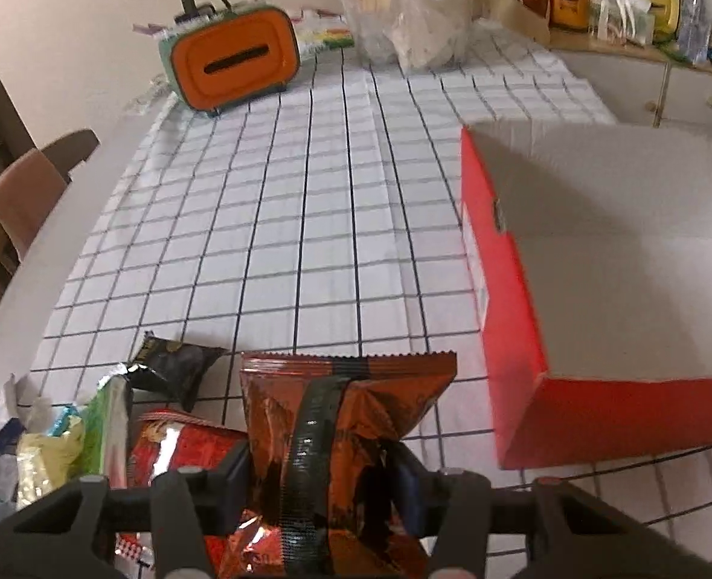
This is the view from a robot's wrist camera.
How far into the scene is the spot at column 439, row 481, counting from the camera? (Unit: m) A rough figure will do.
0.09 metres, roughly.
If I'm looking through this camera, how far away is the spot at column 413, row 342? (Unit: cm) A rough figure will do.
Looks like 31 centimetres.
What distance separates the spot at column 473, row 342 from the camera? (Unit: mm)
Looks like 306 millimetres.
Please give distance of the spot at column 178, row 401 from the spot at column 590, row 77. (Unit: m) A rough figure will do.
Approximately 0.87 metres.
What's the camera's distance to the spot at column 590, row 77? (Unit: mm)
Estimated at 711 millimetres.
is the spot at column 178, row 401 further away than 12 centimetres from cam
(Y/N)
Y.
